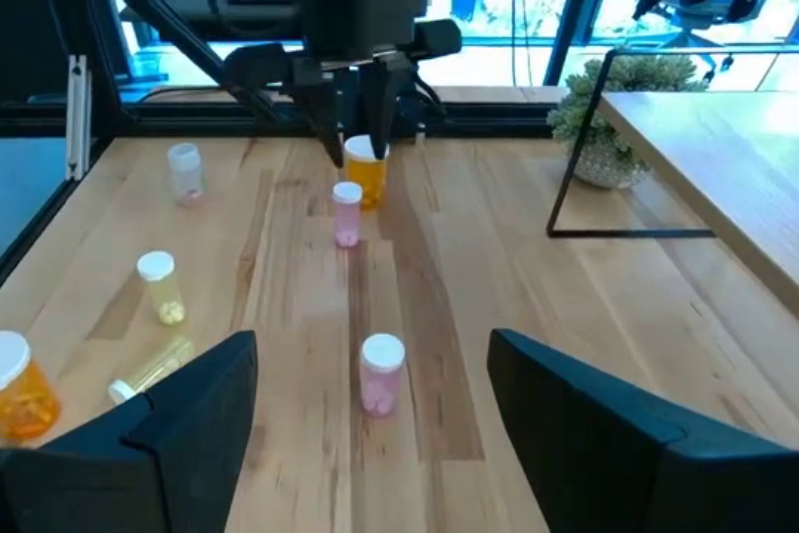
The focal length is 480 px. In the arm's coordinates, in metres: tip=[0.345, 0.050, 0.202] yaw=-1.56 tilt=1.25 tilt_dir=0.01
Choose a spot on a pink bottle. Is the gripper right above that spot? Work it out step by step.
Pink bottle: at (381, 388)
Where the gripper would land: below the image
Offset right in the image ≈ 0.017 m
Offset up in the image ≈ 0.120 m
Image right, in the arm's axes = (cos(yaw), sin(yaw)) = (cos(-1.56), sin(-1.56)) = (0.011, -1.000)
Image up, in the arm's axes = (-sin(yaw), cos(yaw)) = (1.000, 0.011)
Move = offset right * image right + offset up * image up = 0.017 * (0.011, -1.000) + 0.120 * (1.000, 0.011) = (0.120, -0.016) m
Target = tip + move = (0.345, 0.050) + (0.120, -0.016) = (0.465, 0.034) m
Length of the move = sqrt(0.120^2 + (-0.016)^2) = 0.121 m
Lined up (within 0.02 m)? 0.121 >= 0.02, so no
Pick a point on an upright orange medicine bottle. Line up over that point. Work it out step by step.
Upright orange medicine bottle: at (366, 172)
Where the gripper would land: below the image
Offset right in the image ≈ 0.019 m
Offset up in the image ≈ 0.372 m
Image right, in the arm's axes = (cos(yaw), sin(yaw)) = (cos(-1.56), sin(-1.56)) = (0.011, -1.000)
Image up, in the arm's axes = (-sin(yaw), cos(yaw)) = (1.000, 0.011)
Move = offset right * image right + offset up * image up = 0.019 * (0.011, -1.000) + 0.372 * (1.000, 0.011) = (0.372, -0.015) m
Target = tip + move = (0.345, 0.050) + (0.372, -0.015) = (0.717, 0.035) m
Length of the move = sqrt(0.372^2 + (-0.015)^2) = 0.372 m
Lined up before moving (within 0.02 m)? 0.372 >= 0.02, so no
